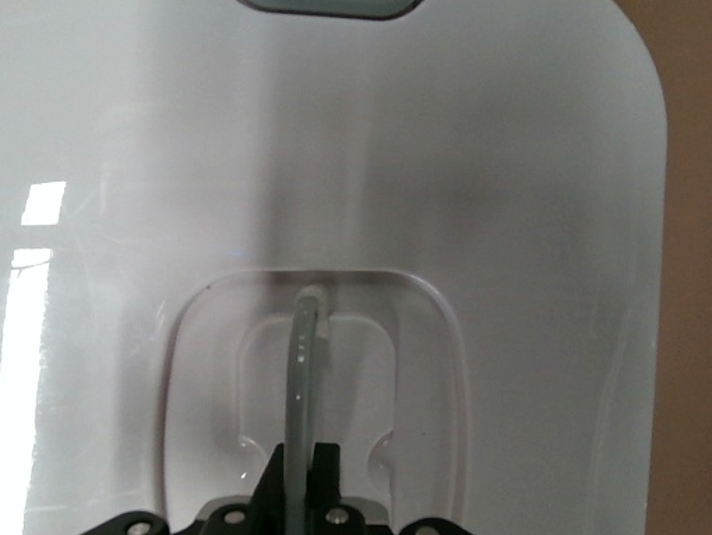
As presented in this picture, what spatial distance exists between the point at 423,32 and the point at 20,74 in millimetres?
145

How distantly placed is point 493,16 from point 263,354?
0.514ft

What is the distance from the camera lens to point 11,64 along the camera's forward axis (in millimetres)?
180

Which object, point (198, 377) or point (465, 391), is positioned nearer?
point (198, 377)

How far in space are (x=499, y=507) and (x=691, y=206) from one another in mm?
238

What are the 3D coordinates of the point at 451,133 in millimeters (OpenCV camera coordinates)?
(37, -53, 214)

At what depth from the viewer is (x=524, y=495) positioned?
230 millimetres

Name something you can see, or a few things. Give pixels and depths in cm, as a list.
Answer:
- thin grey handle [302,380]: 17.3 cm

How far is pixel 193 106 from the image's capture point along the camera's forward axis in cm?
19.8

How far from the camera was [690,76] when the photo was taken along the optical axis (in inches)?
13.28

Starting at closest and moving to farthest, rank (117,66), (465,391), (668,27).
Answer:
(117,66) < (465,391) < (668,27)

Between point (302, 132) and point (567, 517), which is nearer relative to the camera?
point (302, 132)

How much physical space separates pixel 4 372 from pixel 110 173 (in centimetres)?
8.2

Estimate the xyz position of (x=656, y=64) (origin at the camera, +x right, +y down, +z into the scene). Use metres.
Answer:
(0.182, -0.122, 0.332)

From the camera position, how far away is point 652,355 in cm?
23.2

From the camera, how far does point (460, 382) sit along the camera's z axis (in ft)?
0.74

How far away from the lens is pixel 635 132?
8.77 inches

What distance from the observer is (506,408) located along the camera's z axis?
229 mm
